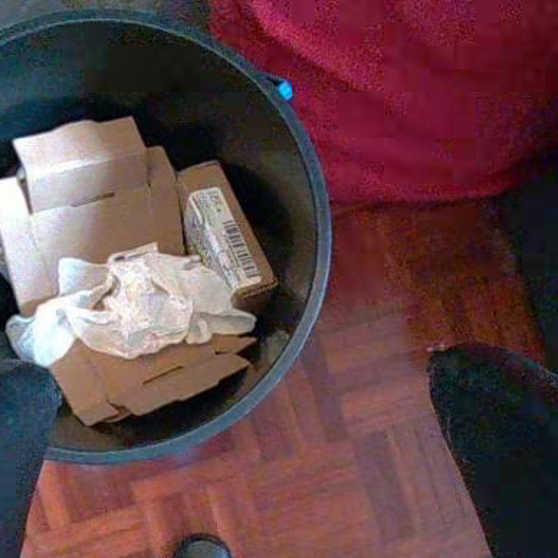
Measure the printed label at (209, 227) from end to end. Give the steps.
Real span ≈ 8.8 cm
Edges: (192, 193), (240, 288)
Span in the image = √((240 - 192)² + (288 - 193)²) = 106 px
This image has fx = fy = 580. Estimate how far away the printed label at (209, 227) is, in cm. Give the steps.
Depth = focal length · real span / span in the image = 580 · 8.8 / 106 = 48.2 cm
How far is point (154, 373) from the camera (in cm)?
46.5
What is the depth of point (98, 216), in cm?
46.7
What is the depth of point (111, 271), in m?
0.46
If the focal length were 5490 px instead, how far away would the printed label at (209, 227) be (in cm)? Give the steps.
Depth = focal length · real span / span in the image = 5490 · 8.8 / 106 = 455.8 cm
